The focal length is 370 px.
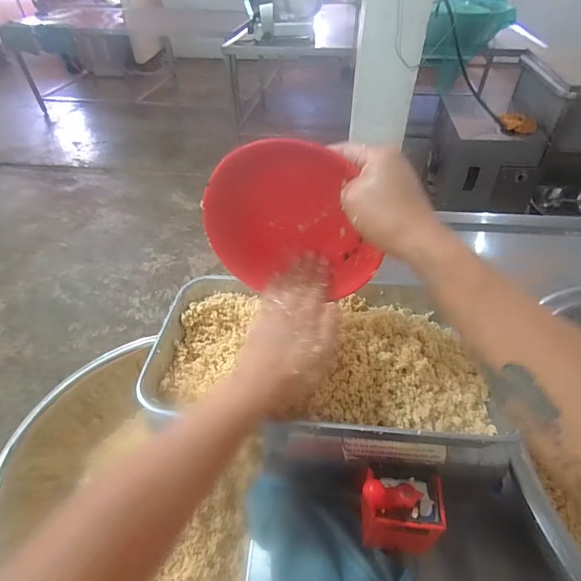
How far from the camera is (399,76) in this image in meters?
1.853

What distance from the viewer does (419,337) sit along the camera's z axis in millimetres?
427

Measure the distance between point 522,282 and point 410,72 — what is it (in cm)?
130.6

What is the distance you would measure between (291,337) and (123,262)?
2.293 meters

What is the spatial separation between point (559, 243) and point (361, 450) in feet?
3.056

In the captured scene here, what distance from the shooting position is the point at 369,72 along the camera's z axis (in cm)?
185.7

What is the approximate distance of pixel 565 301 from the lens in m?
0.629

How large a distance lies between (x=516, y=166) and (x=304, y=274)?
197.3 cm

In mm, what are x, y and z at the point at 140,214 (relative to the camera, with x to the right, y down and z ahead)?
(-997, -508, 2472)

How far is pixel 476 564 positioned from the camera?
59.9cm

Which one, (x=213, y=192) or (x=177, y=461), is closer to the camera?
(x=177, y=461)

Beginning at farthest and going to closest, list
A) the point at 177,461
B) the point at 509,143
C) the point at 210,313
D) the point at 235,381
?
the point at 509,143 → the point at 210,313 → the point at 235,381 → the point at 177,461

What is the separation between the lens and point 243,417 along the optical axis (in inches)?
11.94

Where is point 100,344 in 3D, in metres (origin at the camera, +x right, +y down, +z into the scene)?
(-0.929, 0.265, 1.818)

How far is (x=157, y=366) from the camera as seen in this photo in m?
0.422

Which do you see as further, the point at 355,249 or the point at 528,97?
the point at 528,97

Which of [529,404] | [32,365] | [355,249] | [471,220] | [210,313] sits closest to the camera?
[529,404]

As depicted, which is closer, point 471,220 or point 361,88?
point 471,220

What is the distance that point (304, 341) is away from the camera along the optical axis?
340mm

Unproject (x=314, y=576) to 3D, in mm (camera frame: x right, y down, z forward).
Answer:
(31, 361, 469)

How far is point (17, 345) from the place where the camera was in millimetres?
1766

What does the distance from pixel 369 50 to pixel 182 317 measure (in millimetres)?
1859

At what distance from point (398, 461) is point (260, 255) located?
28.2 centimetres
